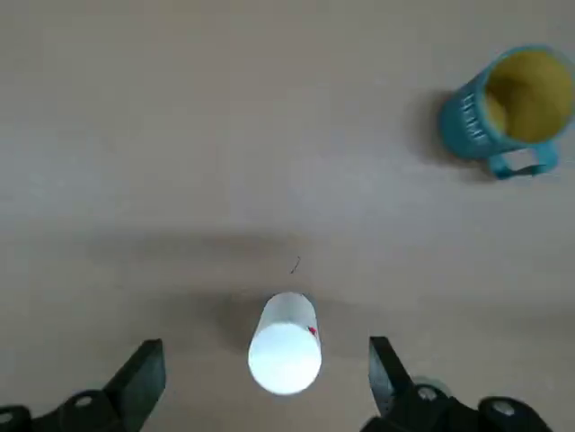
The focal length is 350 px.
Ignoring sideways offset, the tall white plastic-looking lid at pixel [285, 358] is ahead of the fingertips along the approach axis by 111mm.
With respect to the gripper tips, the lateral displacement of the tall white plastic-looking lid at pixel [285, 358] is 5mm right.
